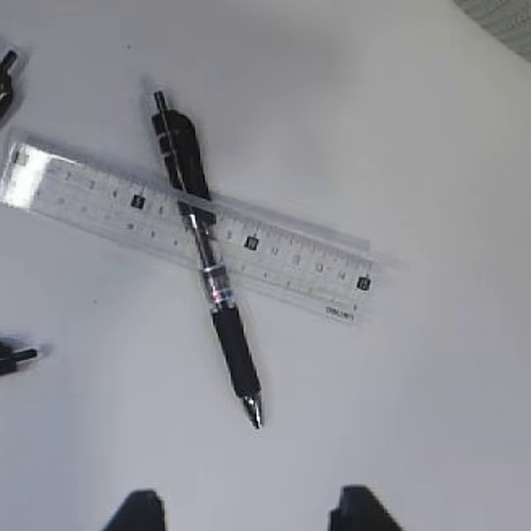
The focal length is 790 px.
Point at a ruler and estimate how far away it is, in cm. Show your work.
Location: (318, 270)
Edge pixels: (5, 166), (373, 289)
Apparent span = sqrt((373 - 5)^2 + (289 - 166)^2) = 388 px
Physical span ≈ 16.0 cm
Depth = focal length * physical span / apparent span = 790 * 16.0 / 388 = 32.6 cm
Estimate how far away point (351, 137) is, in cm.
34.6
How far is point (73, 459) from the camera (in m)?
0.34
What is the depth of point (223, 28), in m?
0.34
